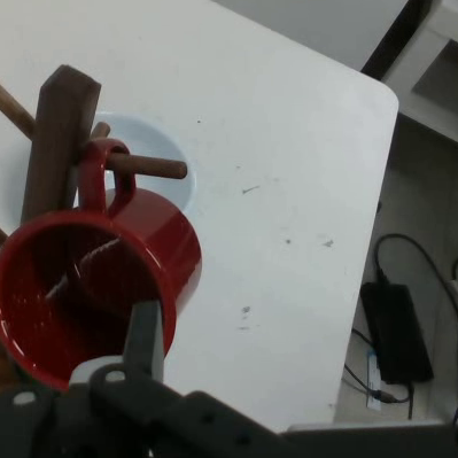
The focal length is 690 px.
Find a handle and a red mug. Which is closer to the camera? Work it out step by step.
Handle: at (94, 157), depth ≈ 35.4 cm
Red mug: at (71, 272), depth ≈ 42.6 cm
Compare the depths: 35.4 < 42.6
Closer: handle
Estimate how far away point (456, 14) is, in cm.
124.0
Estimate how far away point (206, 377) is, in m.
0.613
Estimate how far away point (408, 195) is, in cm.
159.9
